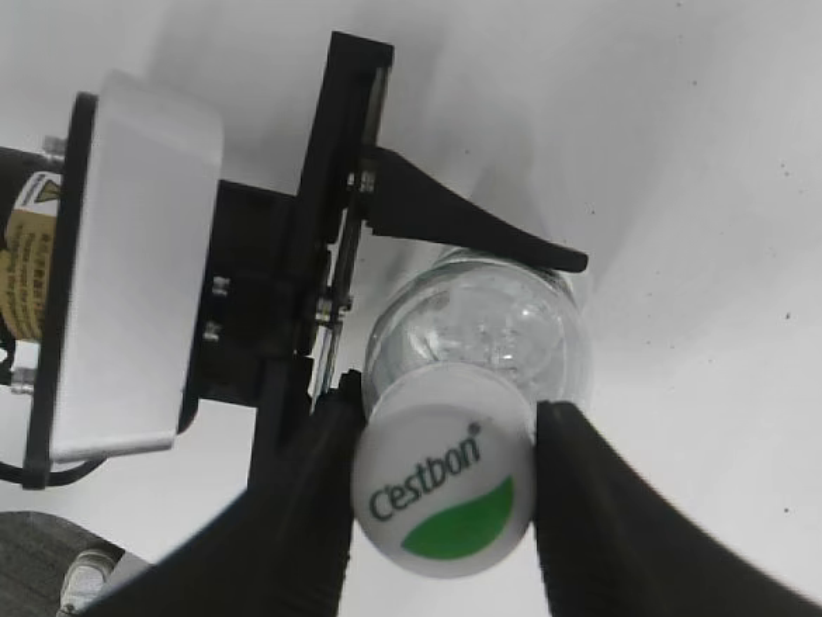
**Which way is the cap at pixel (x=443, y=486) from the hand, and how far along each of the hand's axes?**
left: 0.1 centimetres, down: 0.1 centimetres and back: 0.7 centimetres

